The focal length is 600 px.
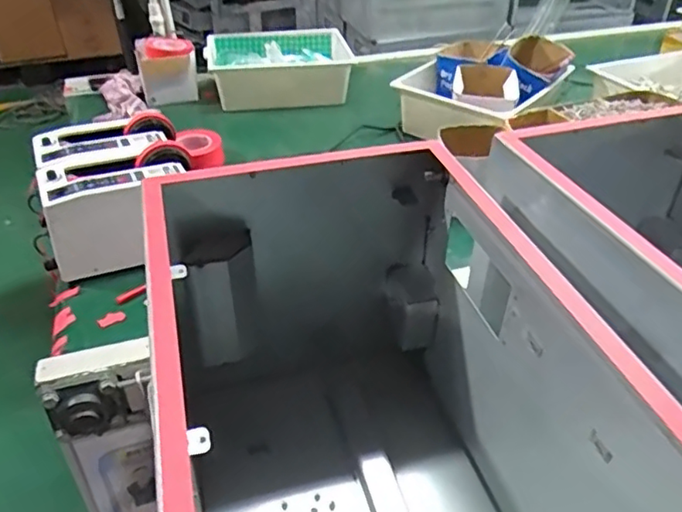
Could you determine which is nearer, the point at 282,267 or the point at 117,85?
the point at 282,267

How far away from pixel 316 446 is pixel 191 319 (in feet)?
0.732

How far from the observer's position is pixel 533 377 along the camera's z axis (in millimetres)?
522

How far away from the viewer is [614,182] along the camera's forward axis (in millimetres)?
859

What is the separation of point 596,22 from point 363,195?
202.9cm

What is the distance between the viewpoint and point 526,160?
595 millimetres

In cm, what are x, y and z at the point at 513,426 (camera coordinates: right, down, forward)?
(16.6, 16.4, 58.1)

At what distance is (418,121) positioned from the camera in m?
1.316

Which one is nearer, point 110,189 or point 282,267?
point 282,267

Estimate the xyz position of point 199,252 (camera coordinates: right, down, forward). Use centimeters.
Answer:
(-14.1, -0.3, 59.9)

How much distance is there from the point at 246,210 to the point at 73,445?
44.0 centimetres

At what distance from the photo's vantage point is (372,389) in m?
0.781

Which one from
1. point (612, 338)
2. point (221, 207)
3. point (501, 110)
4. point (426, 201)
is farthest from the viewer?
point (501, 110)

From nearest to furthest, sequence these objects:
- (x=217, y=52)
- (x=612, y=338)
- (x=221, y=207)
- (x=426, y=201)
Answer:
1. (x=612, y=338)
2. (x=221, y=207)
3. (x=426, y=201)
4. (x=217, y=52)

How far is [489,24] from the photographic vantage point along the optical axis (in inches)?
81.39

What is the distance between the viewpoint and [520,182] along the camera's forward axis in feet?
2.026

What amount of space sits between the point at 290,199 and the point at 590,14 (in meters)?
2.109

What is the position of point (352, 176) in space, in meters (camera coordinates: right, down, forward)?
(0.013, -0.086, 0.652)

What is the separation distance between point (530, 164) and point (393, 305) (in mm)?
242

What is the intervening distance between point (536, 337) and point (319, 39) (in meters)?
1.378

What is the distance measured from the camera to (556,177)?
0.587 metres

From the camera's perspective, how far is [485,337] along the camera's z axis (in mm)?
597
